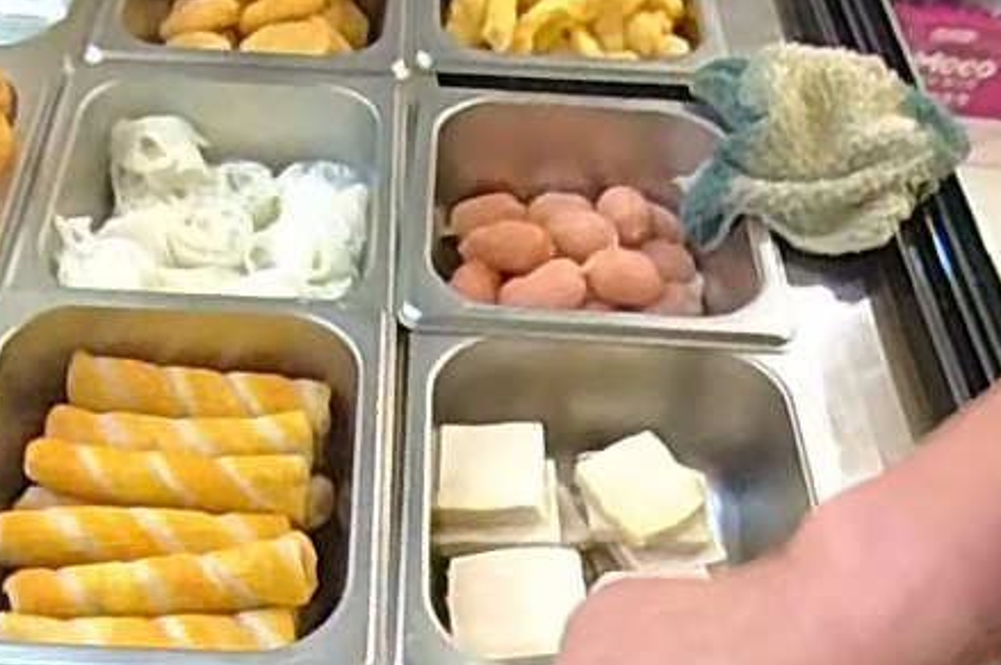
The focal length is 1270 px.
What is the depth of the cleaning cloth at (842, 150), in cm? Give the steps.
Opposite edges: (681, 179), (949, 177)
Actual size ≈ 11.8 cm
Apparent size = √((949 − 681)² + (179 − 177)²) = 268 px
Distance = focal length × actual size ÷ apparent size = 1270 × 11.8 ÷ 268 = 55.9 cm
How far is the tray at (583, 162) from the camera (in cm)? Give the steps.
Opposite edges: (396, 232), (780, 252)
Actual size ≈ 17.5 cm
Apparent size = √((780 − 396)² + (252 − 232)²) = 385 px
Distance = focal length × actual size ÷ apparent size = 1270 × 17.5 ÷ 385 = 57.7 cm
